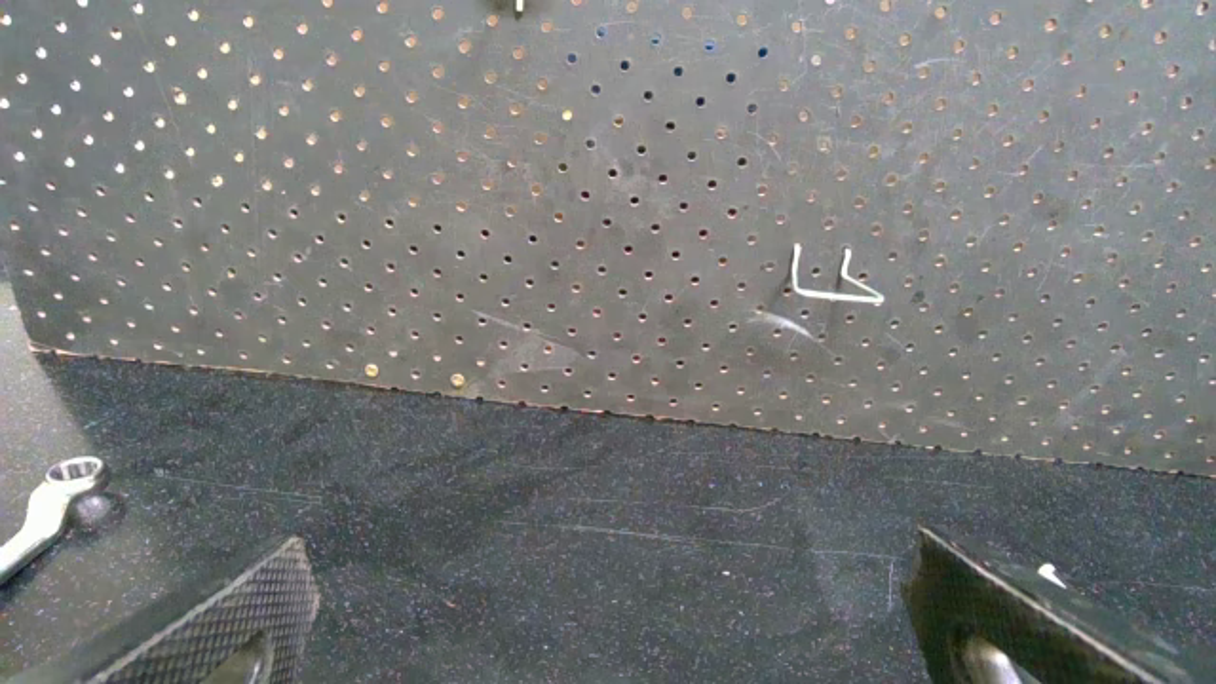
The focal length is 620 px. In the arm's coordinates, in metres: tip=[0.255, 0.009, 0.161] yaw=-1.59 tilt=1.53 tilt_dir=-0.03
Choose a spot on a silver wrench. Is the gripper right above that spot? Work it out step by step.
Silver wrench: pixel (78, 475)
Where the gripper would land: below the picture
Gap right in the picture ≈ -0.230 m
Gap up in the picture ≈ 0.134 m
Picture right, in the arm's axes = (cos(yaw), sin(yaw)) = (cos(-1.59), sin(-1.59)) = (-0.019, -1.000)
Picture up, in the arm's axes = (-sin(yaw), cos(yaw)) = (1.000, -0.019)
Move = gap right × picture right + gap up × picture up = -0.230 × (-0.019, -1.000) + 0.134 × (1.000, -0.019) = (0.138, 0.227) m
New position = tip + move = (0.255, 0.009) + (0.138, 0.227) = (0.393, 0.236) m
Length of the move = √(0.138² + 0.227²) = 0.266 m
Lined up (within 0.02 m)? 0.266 ≥ 0.02, so no
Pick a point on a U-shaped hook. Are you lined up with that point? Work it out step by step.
U-shaped hook: pixel (871, 297)
Where the gripper would land: below the picture
Gap right in the picture ≈ 0.145 m
Gap up in the picture ≈ 0.252 m
Picture right, in the arm's axes = (cos(yaw), sin(yaw)) = (cos(-1.59), sin(-1.59)) = (-0.019, -1.000)
Picture up, in the arm's axes = (-sin(yaw), cos(yaw)) = (1.000, -0.019)
Move = gap right × picture right + gap up × picture up = 0.145 × (-0.019, -1.000) + 0.252 × (1.000, -0.019) = (0.249, -0.150) m
New position = tip + move = (0.255, 0.009) + (0.249, -0.150) = (0.504, -0.141) m
Length of the move = √(0.249² + (-0.150)²) = 0.291 m
Lined up (within 0.02 m)? 0.291 ≥ 0.02, so no
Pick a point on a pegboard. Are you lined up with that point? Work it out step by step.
Pegboard: pixel (453, 198)
Where the gripper would land: below the picture
Gap right in the picture ≈ -0.089 m
Gap up in the picture ≈ 0.251 m
Picture right, in the arm's axes = (cos(yaw), sin(yaw)) = (cos(-1.59), sin(-1.59)) = (-0.019, -1.000)
Picture up, in the arm's axes = (-sin(yaw), cos(yaw)) = (1.000, -0.019)
Move = gap right × picture right + gap up × picture up = -0.089 × (-0.019, -1.000) + 0.251 × (1.000, -0.019) = (0.253, 0.084) m
New position = tip + move = (0.255, 0.009) + (0.253, 0.084) = (0.508, 0.093) m
Length of the move = √(0.253² + 0.084²) = 0.267 m
Lined up (within 0.02 m)? 0.267 ≥ 0.02, so no
